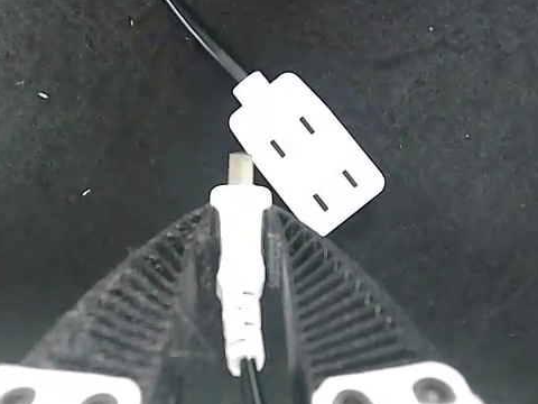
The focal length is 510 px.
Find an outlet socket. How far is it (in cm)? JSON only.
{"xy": [307, 152], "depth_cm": 16.1}
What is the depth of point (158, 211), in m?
0.18
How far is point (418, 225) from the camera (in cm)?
17.9
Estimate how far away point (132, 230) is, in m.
0.18
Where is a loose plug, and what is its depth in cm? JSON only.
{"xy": [239, 262], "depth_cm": 12.3}
